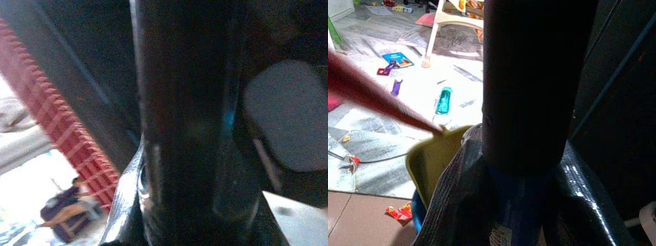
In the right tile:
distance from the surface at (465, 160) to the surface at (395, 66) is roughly 1626 mm
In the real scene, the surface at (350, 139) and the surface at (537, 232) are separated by 1122 mm, point to point.
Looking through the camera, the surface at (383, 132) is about 1037 mm away.
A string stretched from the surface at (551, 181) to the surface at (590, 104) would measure 517 mm.
